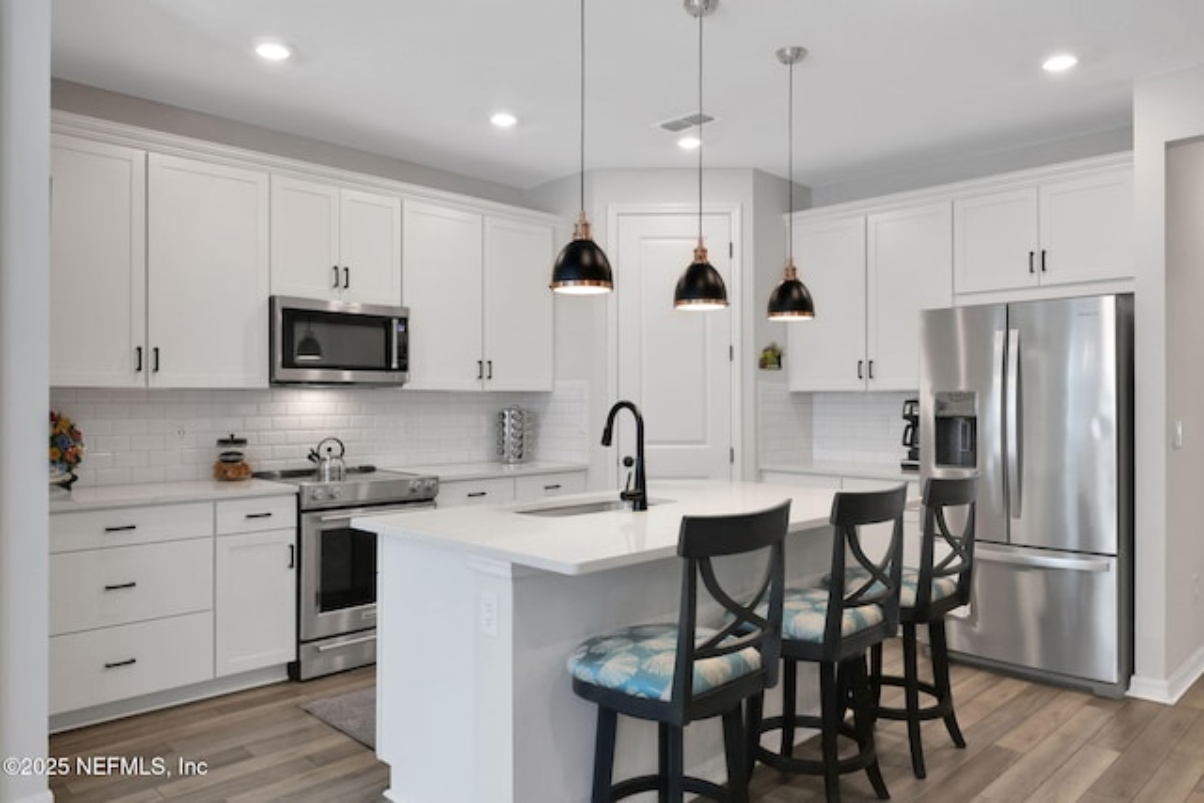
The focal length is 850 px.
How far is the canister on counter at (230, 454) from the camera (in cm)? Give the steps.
Endpoints: (232, 433), (232, 481)
True span ~ 23.8 cm
Span in pixels = 481 - 433 = 48 px
Depth = focal length * true span / span in pixels = 850 * 23.8 / 48 = 421.5 cm
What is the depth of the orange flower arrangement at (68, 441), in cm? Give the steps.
Endpoints: (66, 415), (66, 472)
True span ~ 23.9 cm
Span in pixels = 472 - 415 = 57 px
Depth = focal length * true span / span in pixels = 850 * 23.9 / 57 = 356.4 cm
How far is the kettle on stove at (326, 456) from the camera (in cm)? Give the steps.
Endpoints: (326, 437), (326, 482)
True span ~ 24.7 cm
Span in pixels = 482 - 437 = 45 px
Depth = focal length * true span / span in pixels = 850 * 24.7 / 45 = 466.6 cm
